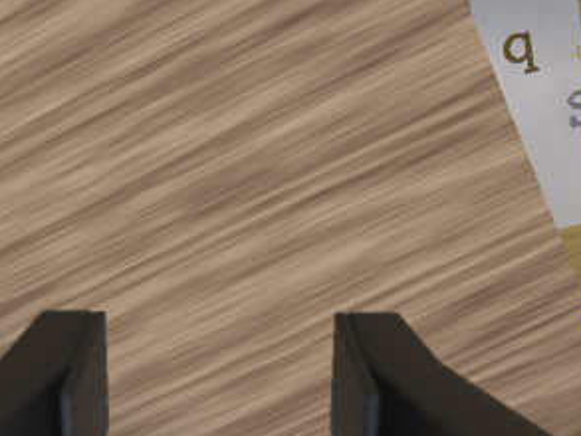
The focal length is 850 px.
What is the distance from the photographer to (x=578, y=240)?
27.2 cm

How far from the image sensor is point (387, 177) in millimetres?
258

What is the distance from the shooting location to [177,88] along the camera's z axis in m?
0.244

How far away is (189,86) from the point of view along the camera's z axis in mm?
244

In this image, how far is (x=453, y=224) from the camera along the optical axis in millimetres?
265

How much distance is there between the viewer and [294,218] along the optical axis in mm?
260

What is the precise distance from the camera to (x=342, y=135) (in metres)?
0.253
